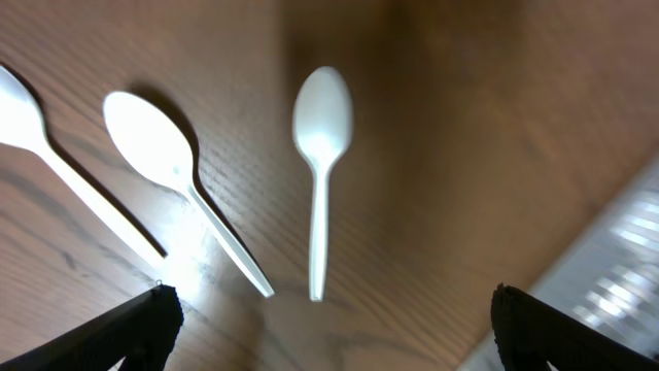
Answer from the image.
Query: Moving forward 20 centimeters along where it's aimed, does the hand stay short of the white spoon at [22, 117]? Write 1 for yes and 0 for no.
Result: 0
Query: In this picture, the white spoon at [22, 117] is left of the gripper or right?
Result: left
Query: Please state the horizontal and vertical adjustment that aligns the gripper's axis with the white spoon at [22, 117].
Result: left: 18.0 centimeters; up: 2.3 centimeters
